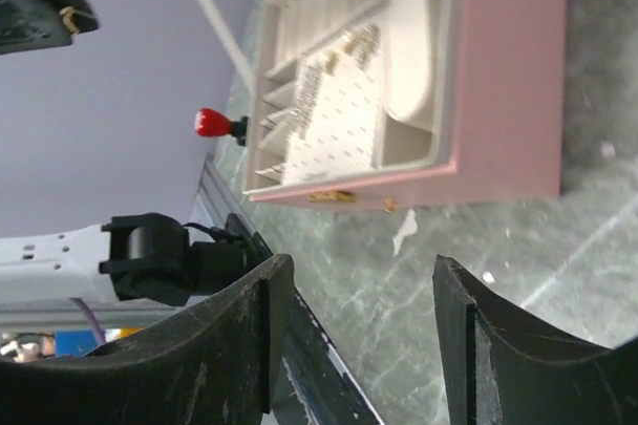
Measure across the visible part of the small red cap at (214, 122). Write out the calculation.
Real size: about 4.0 cm
Endpoints: (195, 122), (230, 122)
Apparent size = 230 - 195 = 35 px
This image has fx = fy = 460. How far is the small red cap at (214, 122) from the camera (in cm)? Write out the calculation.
Distance = focal length * real size / apparent size = 460 * 4.0 / 35 = 52.6 cm
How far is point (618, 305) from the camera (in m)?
0.202
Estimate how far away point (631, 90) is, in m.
0.209
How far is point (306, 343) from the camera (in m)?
0.424
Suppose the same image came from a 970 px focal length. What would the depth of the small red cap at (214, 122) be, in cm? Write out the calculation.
Distance = focal length * real size / apparent size = 970 * 4.0 / 35 = 110.9 cm
